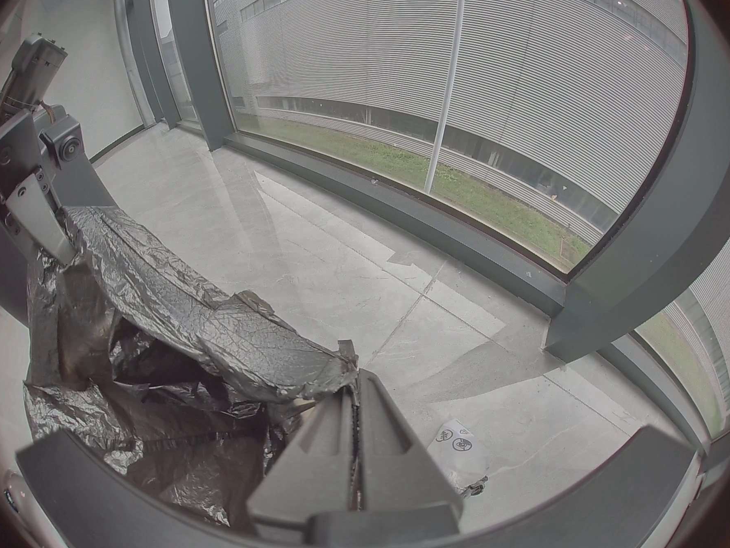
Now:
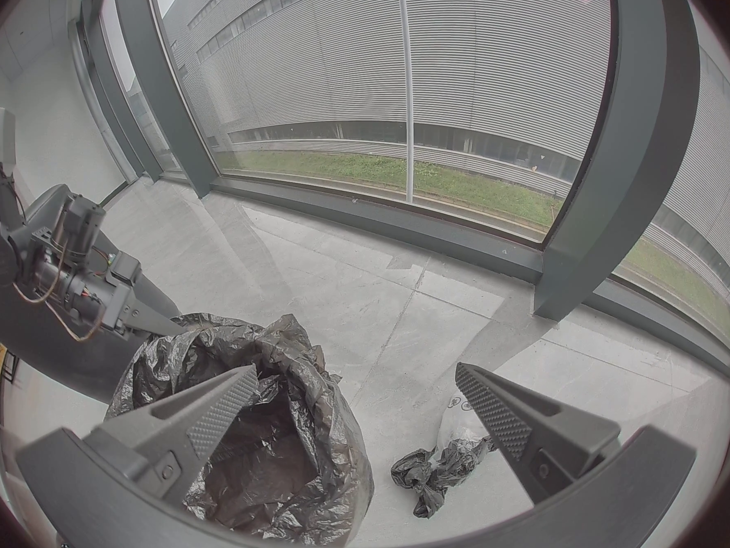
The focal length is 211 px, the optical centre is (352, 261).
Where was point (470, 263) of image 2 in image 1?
[487, 278]
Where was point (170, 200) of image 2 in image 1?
[181, 148]
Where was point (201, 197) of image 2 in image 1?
[212, 149]
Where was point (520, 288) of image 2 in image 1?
[535, 318]
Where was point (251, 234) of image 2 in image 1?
[254, 196]
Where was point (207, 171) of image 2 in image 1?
[223, 125]
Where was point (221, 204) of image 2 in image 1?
[231, 160]
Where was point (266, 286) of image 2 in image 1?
[256, 255]
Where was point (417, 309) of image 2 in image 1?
[422, 317]
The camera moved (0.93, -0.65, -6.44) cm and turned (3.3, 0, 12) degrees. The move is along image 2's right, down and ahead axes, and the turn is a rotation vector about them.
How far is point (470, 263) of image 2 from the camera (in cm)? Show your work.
In image 1: (487, 278)
Lens distortion: too large to triangulate
Estimated depth ≈ 46.0 cm
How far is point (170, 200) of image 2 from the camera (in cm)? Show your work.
In image 1: (181, 148)
Lens distortion: too large to triangulate
Estimated depth ≈ 109.7 cm
